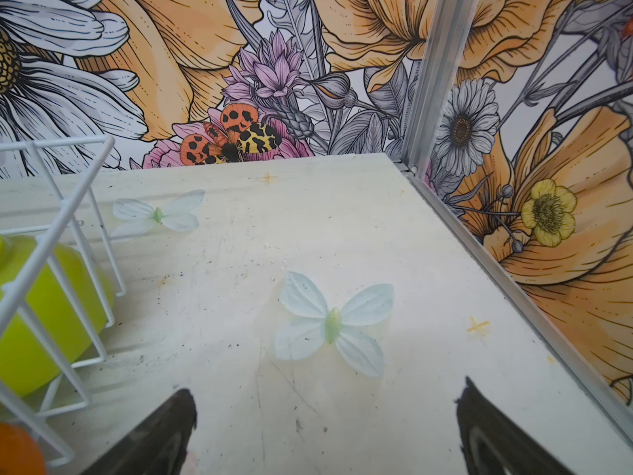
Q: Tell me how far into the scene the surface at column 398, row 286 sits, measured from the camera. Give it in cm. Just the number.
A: 24.6
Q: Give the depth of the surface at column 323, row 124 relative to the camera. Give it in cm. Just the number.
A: 43.5
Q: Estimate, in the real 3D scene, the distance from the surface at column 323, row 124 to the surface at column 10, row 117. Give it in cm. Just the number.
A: 39.9
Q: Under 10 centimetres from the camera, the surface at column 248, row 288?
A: no
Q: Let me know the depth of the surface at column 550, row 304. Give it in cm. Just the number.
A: 27.8
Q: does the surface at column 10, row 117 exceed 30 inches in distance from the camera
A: no
